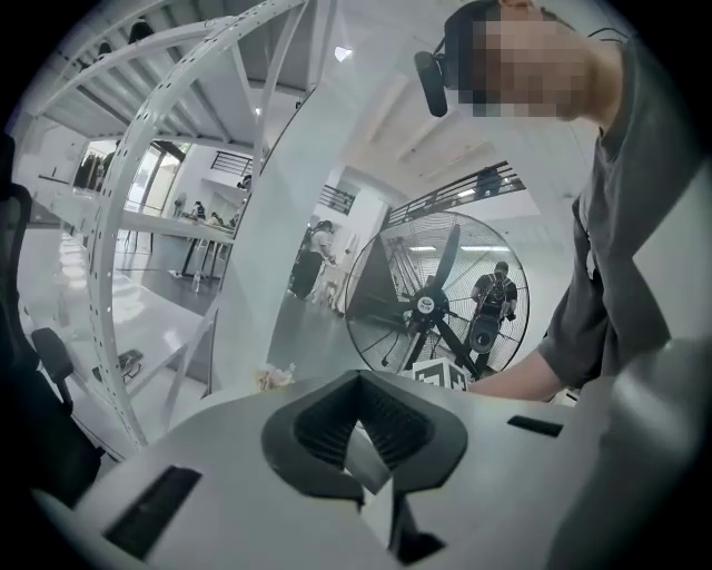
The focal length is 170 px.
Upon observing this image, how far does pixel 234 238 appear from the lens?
21.01 inches

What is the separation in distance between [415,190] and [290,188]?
5131 mm

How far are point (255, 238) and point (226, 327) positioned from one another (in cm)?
37.0

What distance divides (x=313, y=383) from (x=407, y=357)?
781 mm

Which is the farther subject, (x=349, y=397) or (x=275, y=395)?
(x=349, y=397)

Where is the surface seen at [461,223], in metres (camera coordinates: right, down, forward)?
(0.426, -0.255, 0.599)

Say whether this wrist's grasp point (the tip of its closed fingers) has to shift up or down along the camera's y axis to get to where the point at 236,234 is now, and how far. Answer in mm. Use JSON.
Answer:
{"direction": "up", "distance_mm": 242}

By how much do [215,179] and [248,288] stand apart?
571.0cm

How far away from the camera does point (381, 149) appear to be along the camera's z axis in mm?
4313

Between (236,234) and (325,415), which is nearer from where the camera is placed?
(325,415)

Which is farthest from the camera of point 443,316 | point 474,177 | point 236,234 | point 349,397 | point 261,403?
point 474,177

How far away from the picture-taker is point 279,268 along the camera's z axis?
599 mm

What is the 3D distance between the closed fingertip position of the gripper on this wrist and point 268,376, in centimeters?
40.4

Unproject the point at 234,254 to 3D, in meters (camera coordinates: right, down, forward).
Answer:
(-0.442, -0.113, 0.524)

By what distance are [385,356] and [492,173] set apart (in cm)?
394.8

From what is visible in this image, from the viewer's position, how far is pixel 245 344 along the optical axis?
1.975 feet

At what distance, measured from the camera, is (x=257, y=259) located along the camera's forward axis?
55.9cm

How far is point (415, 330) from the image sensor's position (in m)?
0.73

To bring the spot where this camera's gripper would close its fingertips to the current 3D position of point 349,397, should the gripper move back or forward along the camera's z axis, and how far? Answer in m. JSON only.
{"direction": "back", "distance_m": 0.021}

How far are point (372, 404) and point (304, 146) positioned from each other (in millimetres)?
775

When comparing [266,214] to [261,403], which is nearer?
[261,403]

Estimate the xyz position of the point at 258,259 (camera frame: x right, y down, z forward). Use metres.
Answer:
(-0.359, -0.094, 0.561)

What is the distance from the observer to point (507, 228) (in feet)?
7.39

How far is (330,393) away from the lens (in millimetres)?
75

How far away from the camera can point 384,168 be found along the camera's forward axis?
4.39 metres

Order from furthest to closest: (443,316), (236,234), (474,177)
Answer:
(474,177) > (443,316) > (236,234)

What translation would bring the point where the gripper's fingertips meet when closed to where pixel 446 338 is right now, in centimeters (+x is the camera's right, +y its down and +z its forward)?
(36.1, 16.7, 51.6)
